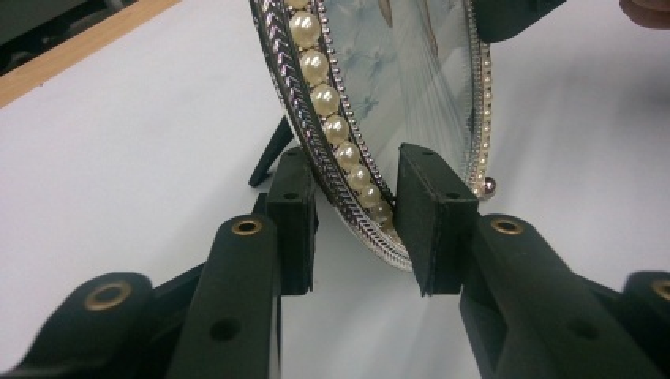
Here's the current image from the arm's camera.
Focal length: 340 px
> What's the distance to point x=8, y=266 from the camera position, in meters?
about 0.182 m
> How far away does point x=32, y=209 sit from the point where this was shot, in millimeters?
about 206 mm
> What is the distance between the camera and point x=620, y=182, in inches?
about 7.4 in
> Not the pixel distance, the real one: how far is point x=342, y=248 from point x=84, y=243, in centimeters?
about 14.2 cm
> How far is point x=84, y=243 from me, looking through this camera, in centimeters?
about 18.8 cm
